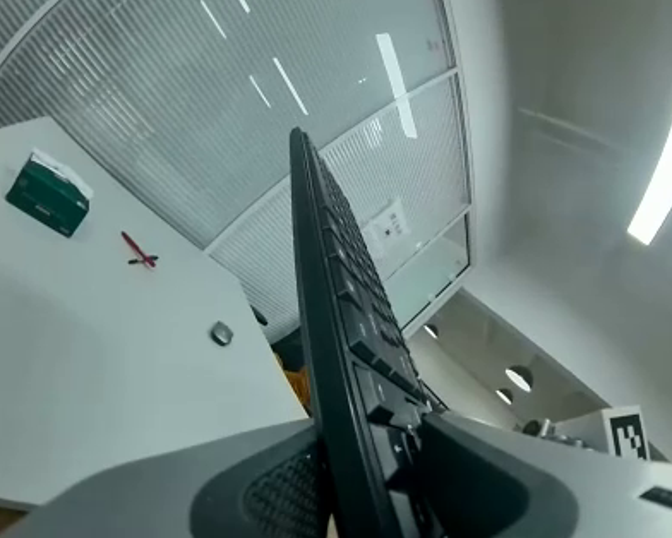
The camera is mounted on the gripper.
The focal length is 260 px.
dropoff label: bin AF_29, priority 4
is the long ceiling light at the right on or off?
on

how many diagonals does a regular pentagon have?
A regular pentagon has five diagonals.

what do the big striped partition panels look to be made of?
glass, with a light-coloured frame

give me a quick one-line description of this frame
A gripper holds a black keyboard on its edge beside a white desk with a green box, pens and a grey mouse, in a room with glass partitions.

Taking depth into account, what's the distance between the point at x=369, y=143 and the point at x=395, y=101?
About 24.6 centimetres.

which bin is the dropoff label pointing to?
The label points to bin AF_29.

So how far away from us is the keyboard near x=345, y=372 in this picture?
About 9.7 centimetres.

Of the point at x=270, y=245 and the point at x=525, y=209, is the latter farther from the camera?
Yep.

